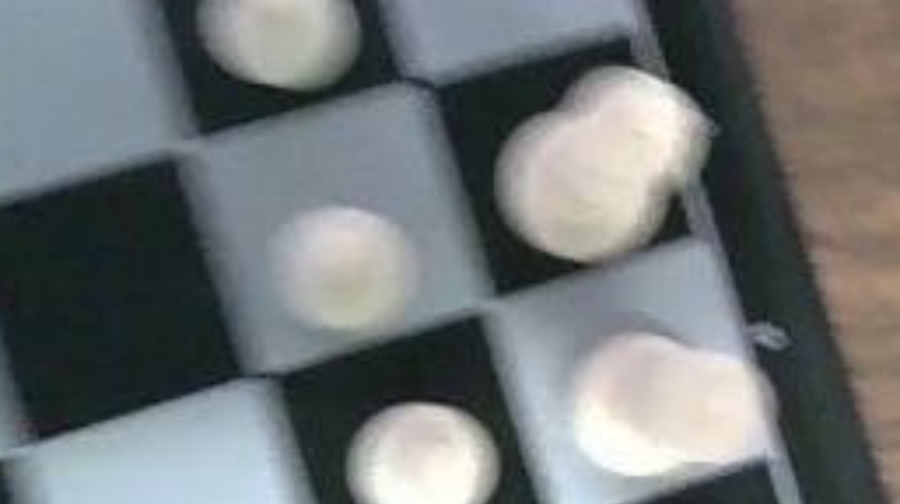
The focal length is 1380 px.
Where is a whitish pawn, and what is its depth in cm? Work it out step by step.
Pixel: (421, 463)
Endpoints: (348, 465), (499, 465)
Apparent span = 499 - 348 = 151 px
Real span ≈ 2.0 cm
Depth = focal length × real span / apparent span = 1380 × 2.0 / 151 = 18.3 cm
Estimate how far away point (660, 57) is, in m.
0.193
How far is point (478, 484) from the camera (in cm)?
18.3
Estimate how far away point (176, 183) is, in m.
0.180
